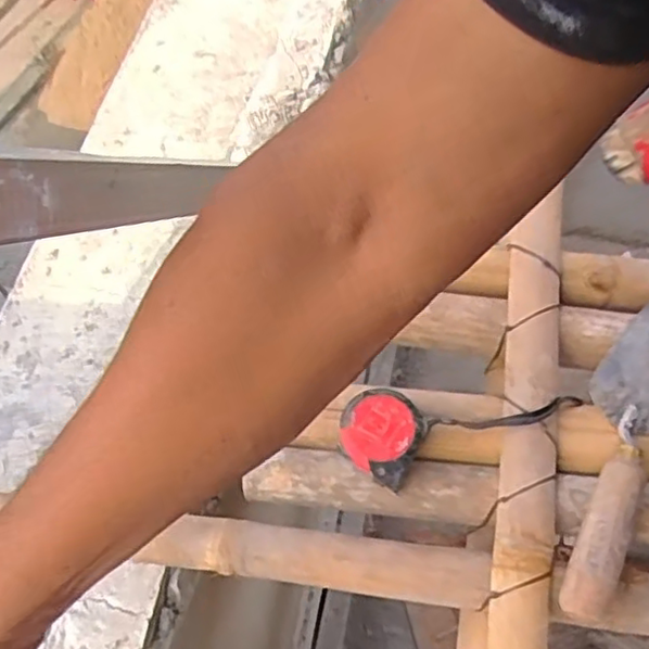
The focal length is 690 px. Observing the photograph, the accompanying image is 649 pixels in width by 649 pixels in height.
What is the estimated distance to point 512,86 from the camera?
21.3 cm

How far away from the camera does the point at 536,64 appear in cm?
20.9

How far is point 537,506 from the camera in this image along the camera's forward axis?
0.53 metres

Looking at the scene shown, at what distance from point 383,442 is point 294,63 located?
60.6cm

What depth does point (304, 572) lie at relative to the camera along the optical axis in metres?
0.53

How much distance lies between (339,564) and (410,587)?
5.7cm

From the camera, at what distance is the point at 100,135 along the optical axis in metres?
1.63

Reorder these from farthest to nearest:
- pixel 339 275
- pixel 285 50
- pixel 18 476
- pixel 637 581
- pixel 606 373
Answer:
pixel 18 476 > pixel 285 50 > pixel 606 373 > pixel 637 581 > pixel 339 275

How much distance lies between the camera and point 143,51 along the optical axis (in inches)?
71.85

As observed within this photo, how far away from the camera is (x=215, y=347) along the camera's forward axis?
0.29 metres

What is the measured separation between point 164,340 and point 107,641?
0.42 meters

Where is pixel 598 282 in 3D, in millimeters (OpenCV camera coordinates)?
(253, -39, 637)

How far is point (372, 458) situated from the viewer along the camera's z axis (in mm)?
531

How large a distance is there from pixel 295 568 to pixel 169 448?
26.5 centimetres

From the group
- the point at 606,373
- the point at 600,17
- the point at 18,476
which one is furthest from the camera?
the point at 18,476

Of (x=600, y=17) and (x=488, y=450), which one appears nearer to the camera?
(x=600, y=17)

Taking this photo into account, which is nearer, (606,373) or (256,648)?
(606,373)

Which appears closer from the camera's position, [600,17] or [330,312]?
[600,17]

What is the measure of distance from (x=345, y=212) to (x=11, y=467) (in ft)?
3.97

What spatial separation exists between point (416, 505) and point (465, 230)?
1.124ft

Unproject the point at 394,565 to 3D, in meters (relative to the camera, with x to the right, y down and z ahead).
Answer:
(0.053, 0.182, 0.524)

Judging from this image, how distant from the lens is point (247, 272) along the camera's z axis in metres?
0.29

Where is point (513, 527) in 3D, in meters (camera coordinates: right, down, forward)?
(0.142, 0.152, 0.519)
